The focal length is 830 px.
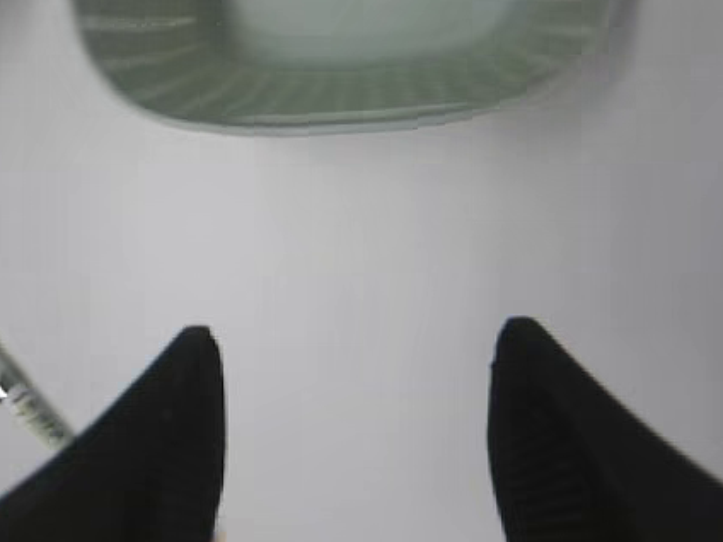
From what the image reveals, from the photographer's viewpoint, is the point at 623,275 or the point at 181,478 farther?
the point at 623,275

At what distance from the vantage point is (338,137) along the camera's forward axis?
0.303 meters

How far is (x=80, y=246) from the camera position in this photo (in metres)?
0.319

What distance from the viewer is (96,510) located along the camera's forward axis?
0.077 meters

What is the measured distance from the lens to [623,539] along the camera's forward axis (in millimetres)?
71

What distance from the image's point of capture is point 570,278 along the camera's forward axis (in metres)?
0.315

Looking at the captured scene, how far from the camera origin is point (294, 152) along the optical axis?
12.08 inches

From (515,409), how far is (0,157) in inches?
10.38

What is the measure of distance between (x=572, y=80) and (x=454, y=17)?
0.157 ft

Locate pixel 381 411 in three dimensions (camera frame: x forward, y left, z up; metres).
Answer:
(0.331, -0.008, -0.055)

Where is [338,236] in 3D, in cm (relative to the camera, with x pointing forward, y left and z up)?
(31.4, 0.9, 1.3)

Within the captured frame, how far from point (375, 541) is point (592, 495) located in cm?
28.0

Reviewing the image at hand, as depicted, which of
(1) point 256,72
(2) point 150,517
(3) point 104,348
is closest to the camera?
(2) point 150,517

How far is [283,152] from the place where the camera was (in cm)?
30.7

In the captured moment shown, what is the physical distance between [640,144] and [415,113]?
4.48 inches

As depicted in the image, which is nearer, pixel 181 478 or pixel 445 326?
pixel 181 478

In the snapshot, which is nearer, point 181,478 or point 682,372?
point 181,478

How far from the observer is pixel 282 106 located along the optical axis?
25.4cm

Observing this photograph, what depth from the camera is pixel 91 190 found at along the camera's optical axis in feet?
1.028

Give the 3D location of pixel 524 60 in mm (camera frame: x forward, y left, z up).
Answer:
(255, -50, 65)

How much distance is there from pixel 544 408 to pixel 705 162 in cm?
23.8

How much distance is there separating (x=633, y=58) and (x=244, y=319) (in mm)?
172

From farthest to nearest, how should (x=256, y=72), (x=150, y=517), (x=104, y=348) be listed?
(x=104, y=348) → (x=256, y=72) → (x=150, y=517)
